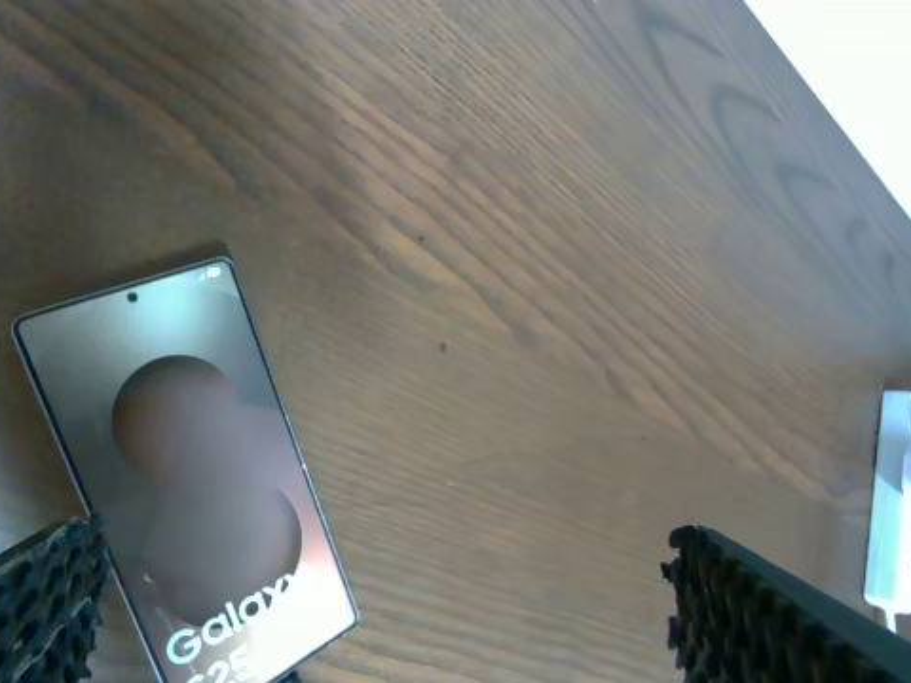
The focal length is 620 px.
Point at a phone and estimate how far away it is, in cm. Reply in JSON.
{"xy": [143, 353], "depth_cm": 21.6}
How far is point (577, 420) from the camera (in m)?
0.356
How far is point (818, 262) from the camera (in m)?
0.543
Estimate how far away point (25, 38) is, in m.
0.210
